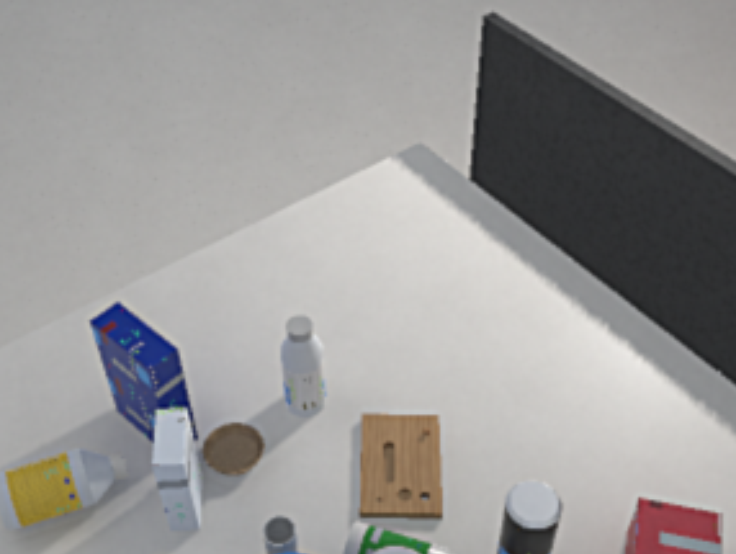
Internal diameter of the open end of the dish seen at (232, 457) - 0.066 meters
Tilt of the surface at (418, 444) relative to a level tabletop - 1°
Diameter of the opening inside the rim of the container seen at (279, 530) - 0.032 meters
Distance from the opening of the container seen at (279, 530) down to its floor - 0.057 meters
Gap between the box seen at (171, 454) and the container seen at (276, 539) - 0.083 meters
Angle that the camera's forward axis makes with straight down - 45°
